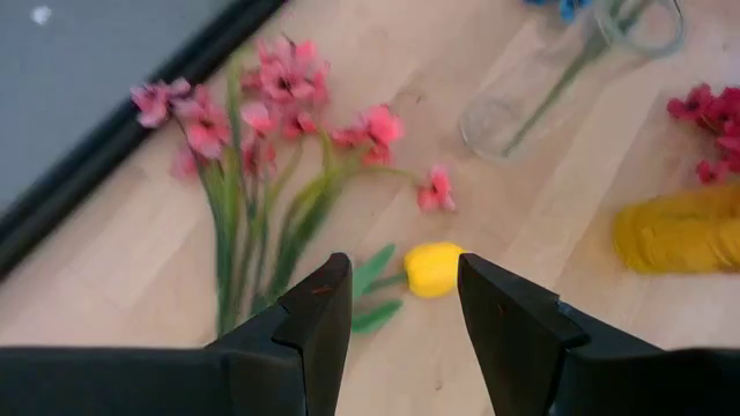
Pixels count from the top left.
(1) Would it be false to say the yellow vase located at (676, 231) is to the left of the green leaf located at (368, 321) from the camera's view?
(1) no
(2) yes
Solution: 2
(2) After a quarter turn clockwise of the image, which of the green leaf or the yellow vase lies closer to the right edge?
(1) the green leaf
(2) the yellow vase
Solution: 2
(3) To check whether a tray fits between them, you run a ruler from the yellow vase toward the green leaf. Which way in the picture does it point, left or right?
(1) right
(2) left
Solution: 2
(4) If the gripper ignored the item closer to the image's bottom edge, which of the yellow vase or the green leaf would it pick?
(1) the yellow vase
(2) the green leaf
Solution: 1
